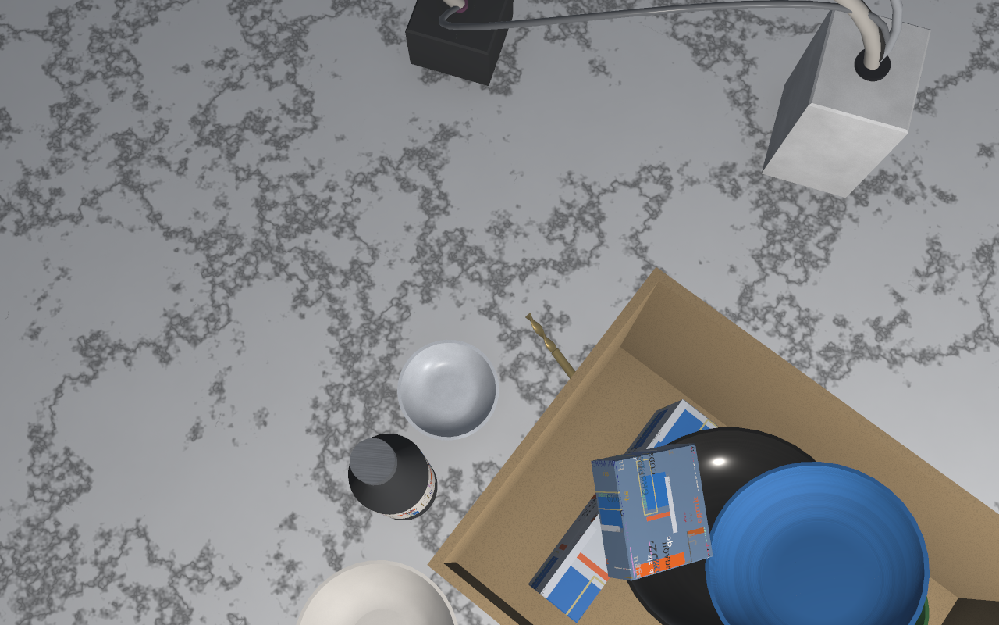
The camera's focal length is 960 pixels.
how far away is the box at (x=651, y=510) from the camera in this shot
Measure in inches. 26 in
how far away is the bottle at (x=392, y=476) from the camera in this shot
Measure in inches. 26 in
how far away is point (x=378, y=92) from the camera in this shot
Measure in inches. 38 in
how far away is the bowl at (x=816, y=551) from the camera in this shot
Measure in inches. 27 in
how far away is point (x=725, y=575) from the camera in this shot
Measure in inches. 27 in
